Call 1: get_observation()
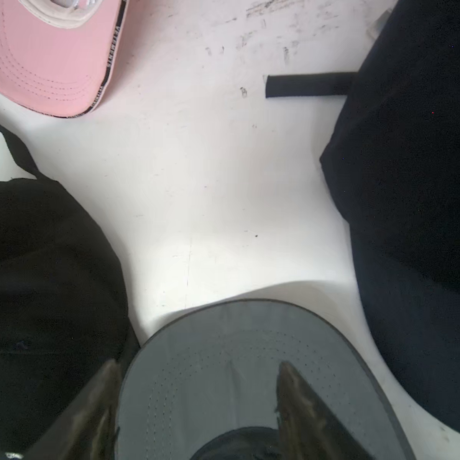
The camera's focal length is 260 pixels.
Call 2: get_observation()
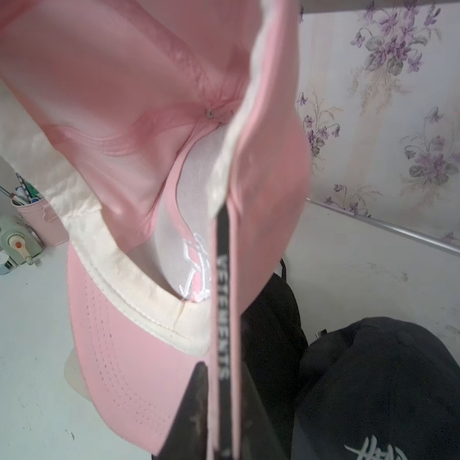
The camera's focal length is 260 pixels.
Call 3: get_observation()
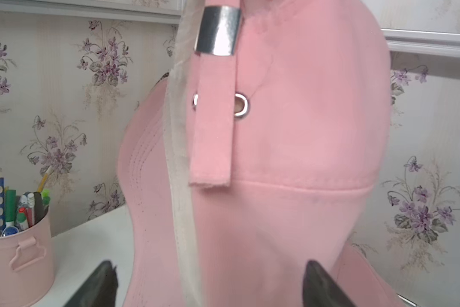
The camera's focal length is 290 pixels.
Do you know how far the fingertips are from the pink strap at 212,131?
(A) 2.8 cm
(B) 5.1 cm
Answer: B
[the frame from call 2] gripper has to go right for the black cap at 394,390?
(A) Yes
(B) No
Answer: A
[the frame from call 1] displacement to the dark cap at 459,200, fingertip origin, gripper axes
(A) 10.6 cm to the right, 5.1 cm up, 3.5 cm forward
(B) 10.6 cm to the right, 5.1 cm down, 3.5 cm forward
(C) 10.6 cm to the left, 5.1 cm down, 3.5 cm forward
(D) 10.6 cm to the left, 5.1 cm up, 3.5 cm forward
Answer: A
